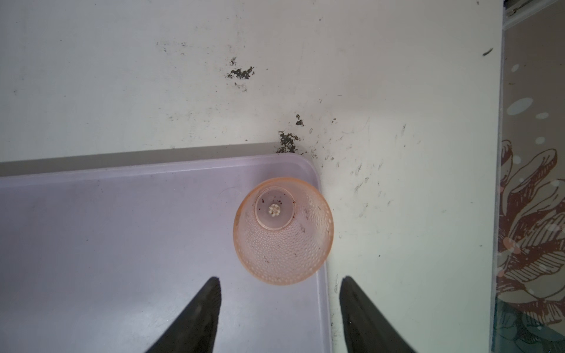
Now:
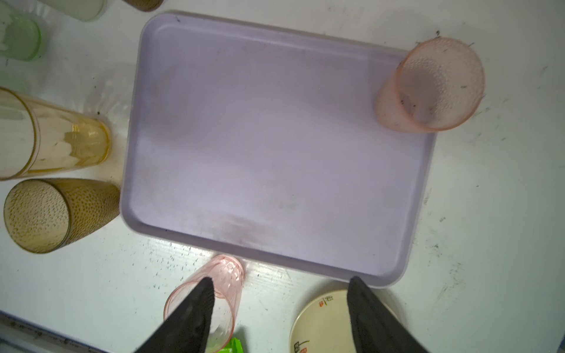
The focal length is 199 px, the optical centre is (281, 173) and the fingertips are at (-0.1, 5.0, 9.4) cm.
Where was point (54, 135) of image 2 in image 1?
out of view
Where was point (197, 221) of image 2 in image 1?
out of view
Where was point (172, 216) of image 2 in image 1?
out of view
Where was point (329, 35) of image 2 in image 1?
[178, 148]
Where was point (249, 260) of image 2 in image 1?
out of view
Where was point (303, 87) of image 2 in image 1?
[162, 216]
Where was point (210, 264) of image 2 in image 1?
out of view
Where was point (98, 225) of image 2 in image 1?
out of view
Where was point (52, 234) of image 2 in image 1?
out of view
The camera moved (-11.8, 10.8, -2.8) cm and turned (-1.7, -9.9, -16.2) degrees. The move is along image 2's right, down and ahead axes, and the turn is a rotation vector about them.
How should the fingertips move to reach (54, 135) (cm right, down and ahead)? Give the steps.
Same point in image 1: out of view, so can't triangulate
Depth: about 19.9 cm
Right of the camera: about -22.8 cm
Down from the camera: about -3.5 cm
Offset = (right, down, depth) - fingertips = (-22.8, -3.5, 19.9) - (-0.1, 5.0, 9.4) = (-22.7, -8.5, 10.5) cm
Between the fingers? no
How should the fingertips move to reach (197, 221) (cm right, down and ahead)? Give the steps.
Same point in image 1: out of view, so can't triangulate
Depth: about 27.1 cm
Right of the camera: about -11.5 cm
Down from the camera: about 6.1 cm
Offset = (right, down, depth) - fingertips = (-11.5, 6.1, 27.1) - (-0.1, 5.0, 9.4) = (-11.4, 1.1, 17.7) cm
Between the fingers? no
